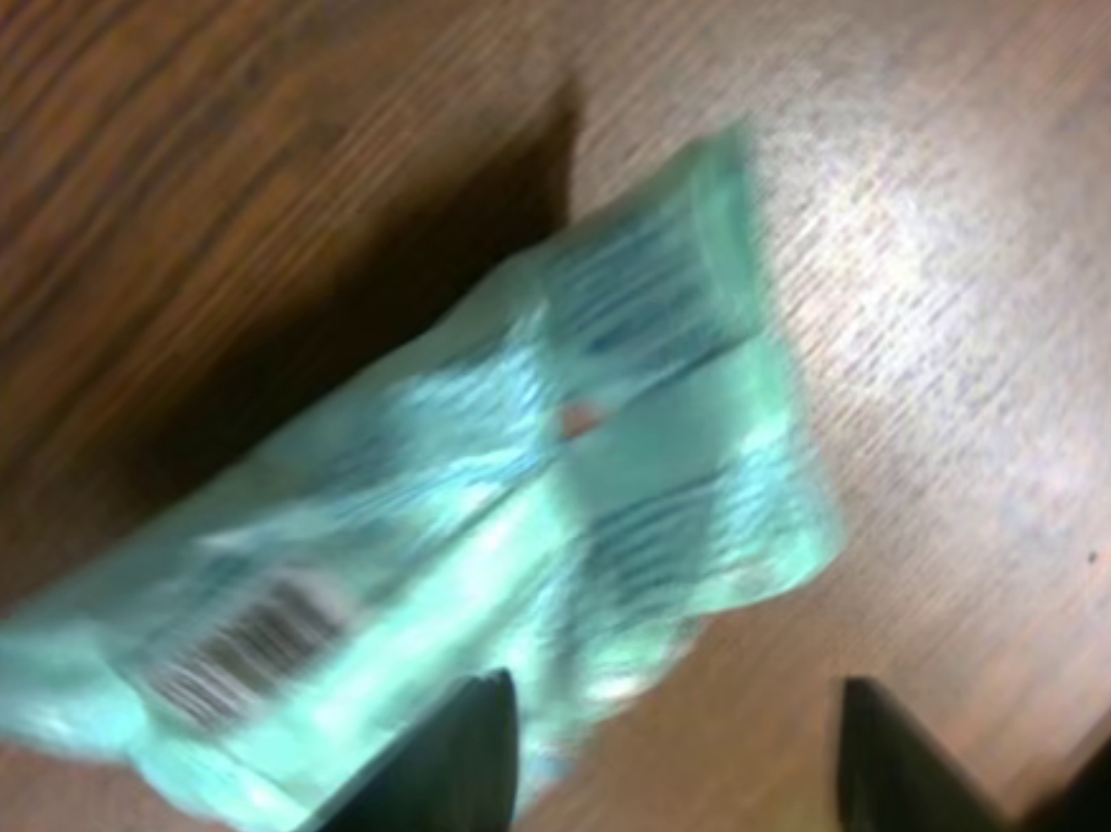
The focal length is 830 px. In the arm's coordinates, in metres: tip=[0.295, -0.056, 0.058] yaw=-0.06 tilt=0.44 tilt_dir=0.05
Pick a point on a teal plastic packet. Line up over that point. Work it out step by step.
Teal plastic packet: at (544, 493)
Spot straight below the gripper: (546, 561)
Gap right in the image ≈ 0.000 m
Gap up in the image ≈ 0.011 m
Image right, in the arm's axes = (cos(yaw), sin(yaw)) = (cos(-0.06), sin(-0.06)) = (0.998, -0.060)
Image up, in the arm's axes = (-sin(yaw), cos(yaw)) = (0.060, 0.998)
Move = gap right × image right + gap up × image up = 0.000 × (0.998, -0.060) + 0.011 × (0.060, 0.998) = (0.001, 0.011) m
Goal = tip + move = (0.295, -0.056) + (0.001, 0.011) = (0.296, -0.045) m
Distance to move = √(0.001² + 0.011²) = 0.011 m
Already lined up (within 0.02 m)? 0.011 < 0.02, so yes
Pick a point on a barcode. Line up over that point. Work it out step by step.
Barcode: at (234, 668)
Spot straight below the gripper: (546, 561)
Gap right in the image ≈ -0.045 m
Gap up in the image ≈ -0.003 m
Image right, in the arm's axes = (cos(yaw), sin(yaw)) = (cos(-0.06), sin(-0.06)) = (0.998, -0.060)
Image up, in the arm's axes = (-sin(yaw), cos(yaw)) = (0.060, 0.998)
Move = gap right × image right + gap up × image up = -0.045 × (0.998, -0.060) + (-0.003) × (0.060, 0.998) = (-0.045, 0.000) m
Goal = tip + move = (0.295, -0.056) + (-0.045, 0.000) = (0.250, -0.056) m
Distance to move = √((-0.045)² + 0.000²) = 0.045 m
Already lined up (within 0.02 m)? 0.045 ≥ 0.02, so no
